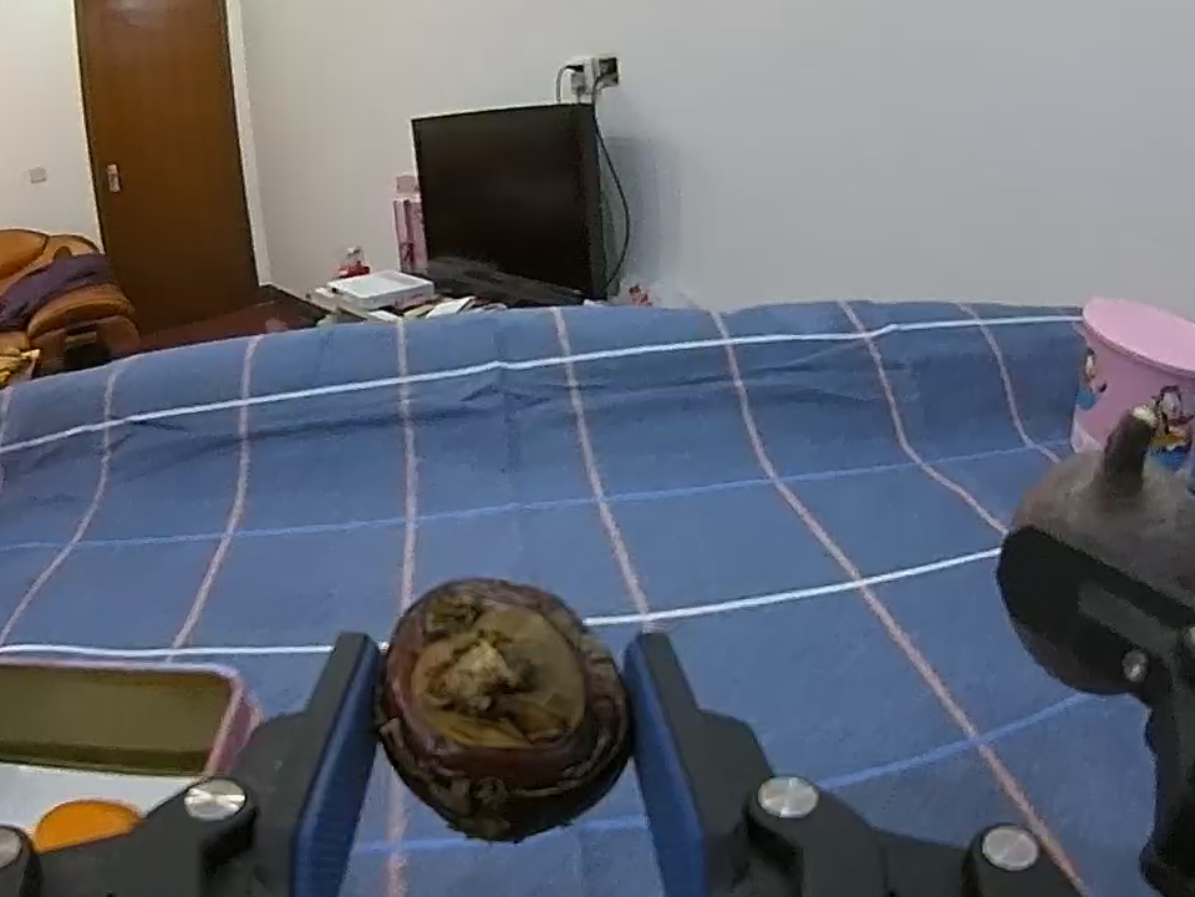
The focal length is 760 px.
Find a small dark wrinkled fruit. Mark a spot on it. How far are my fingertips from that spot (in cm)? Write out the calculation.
Where the fingertips would meet: pixel (500, 660), depth ≈ 13.1 cm
Small dark wrinkled fruit: pixel (506, 720), depth ≈ 10.2 cm
Ahead = object depth - fingertip depth = 10.2 - 13.1 = -2.9 cm
Right of the fingertips ≈ 0.1 cm
Down from the fingertips ≈ 0.1 cm
Distance = sqrt(ahead^2 + right^2 + down^2) = sqrt((-2.9)^2 + 0.1^2 + 0.1^2) = 2.9 cm
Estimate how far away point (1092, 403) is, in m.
0.33
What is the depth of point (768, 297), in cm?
140.5
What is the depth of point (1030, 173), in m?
0.86
